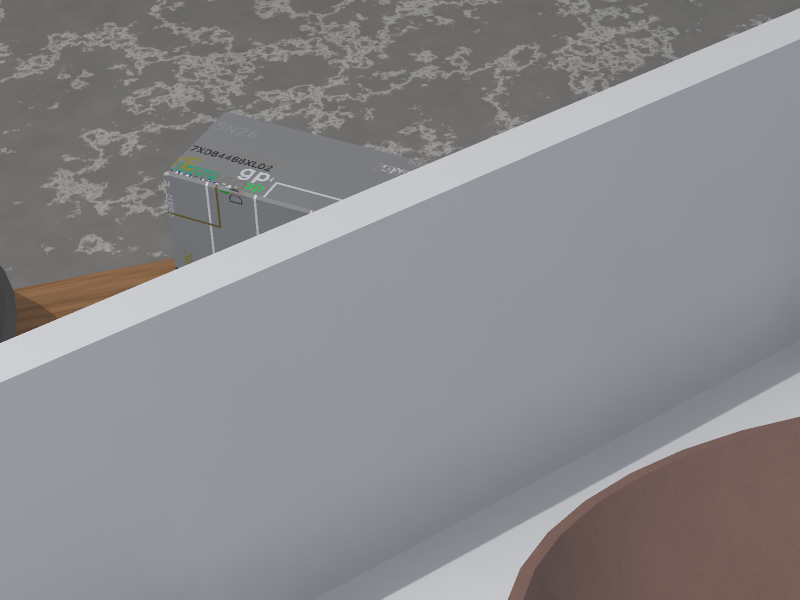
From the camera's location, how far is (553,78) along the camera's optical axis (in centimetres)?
208.1

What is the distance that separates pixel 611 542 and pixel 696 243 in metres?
0.146

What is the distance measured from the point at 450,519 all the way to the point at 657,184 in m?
0.110

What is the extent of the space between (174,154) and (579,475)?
1.515 meters

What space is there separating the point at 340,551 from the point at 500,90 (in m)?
1.633

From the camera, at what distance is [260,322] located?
0.403 m

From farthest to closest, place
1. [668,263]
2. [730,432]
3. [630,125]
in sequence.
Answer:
[730,432]
[668,263]
[630,125]

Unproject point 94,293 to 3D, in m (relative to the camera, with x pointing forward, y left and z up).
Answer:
(0.581, 0.102, 0.002)

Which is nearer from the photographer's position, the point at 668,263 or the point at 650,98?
the point at 650,98

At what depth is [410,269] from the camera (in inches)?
16.70

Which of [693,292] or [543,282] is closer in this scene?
[543,282]

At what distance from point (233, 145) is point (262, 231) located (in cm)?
2.9

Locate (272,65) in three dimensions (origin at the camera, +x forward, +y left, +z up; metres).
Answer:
(2.117, 0.155, 0.286)

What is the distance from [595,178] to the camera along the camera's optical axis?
0.448 metres

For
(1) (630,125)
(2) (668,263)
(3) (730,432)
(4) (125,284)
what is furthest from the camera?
(4) (125,284)

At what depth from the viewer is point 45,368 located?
372 millimetres

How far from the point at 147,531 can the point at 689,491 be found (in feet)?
0.428

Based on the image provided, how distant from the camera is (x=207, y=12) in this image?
7.284 ft

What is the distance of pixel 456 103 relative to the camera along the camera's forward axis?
2.043m

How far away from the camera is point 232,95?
2.067m

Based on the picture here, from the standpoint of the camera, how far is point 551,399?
0.488 metres

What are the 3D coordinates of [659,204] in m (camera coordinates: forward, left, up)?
(0.470, -0.070, 0.026)

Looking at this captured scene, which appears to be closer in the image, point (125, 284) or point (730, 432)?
point (730, 432)
